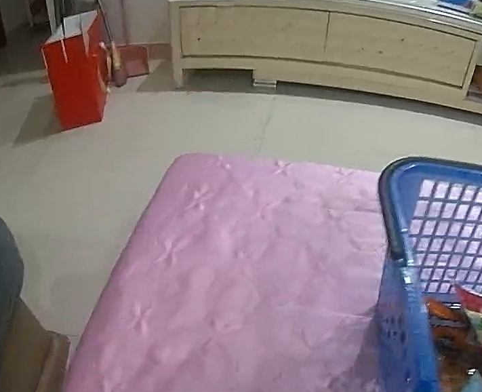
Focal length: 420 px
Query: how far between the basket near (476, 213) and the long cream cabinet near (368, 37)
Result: 129.5 centimetres
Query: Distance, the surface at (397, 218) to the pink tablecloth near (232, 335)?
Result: 16.0 centimetres
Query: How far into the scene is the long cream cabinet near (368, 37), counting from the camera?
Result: 139.0 centimetres
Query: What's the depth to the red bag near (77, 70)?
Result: 134.4 centimetres
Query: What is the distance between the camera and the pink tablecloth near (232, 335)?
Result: 30.7 centimetres
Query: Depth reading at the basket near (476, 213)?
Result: 27.4 centimetres
